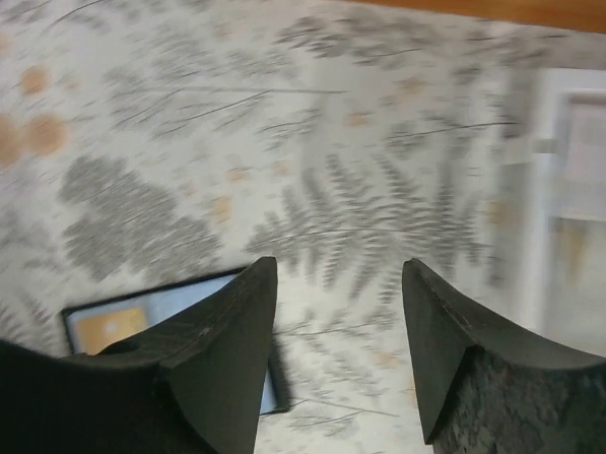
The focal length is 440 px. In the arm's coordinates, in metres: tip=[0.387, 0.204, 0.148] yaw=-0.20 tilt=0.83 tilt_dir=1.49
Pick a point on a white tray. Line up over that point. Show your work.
White tray: pixel (536, 221)
Going straight down, the gripper lands at: (368, 230)
Error right in the picture ≈ 0.082 m
Error up in the picture ≈ 0.012 m
Picture right, in the arm's axes = (cos(yaw), sin(yaw)) = (cos(-0.20), sin(-0.20)) = (0.980, -0.199)
Picture up, in the arm's axes = (-sin(yaw), cos(yaw)) = (0.199, 0.980)
Move = error right × picture right + error up × picture up = 0.082 × (0.980, -0.199) + 0.012 × (0.199, 0.980) = (0.083, -0.005) m
Target = tip + move = (0.387, 0.204) + (0.083, -0.005) = (0.470, 0.199) m
Length of the move = √(0.083² + (-0.005)²) = 0.083 m
Lined up to begin with (within 0.02 m)? 0.083 ≥ 0.02, so no
